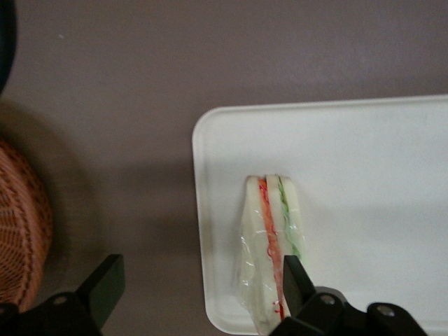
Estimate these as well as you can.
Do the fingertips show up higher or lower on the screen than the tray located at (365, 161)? lower
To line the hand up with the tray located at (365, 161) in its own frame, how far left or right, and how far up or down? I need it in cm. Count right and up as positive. 15.3, 4.4
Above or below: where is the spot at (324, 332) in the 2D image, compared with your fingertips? below
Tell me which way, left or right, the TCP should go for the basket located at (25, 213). left
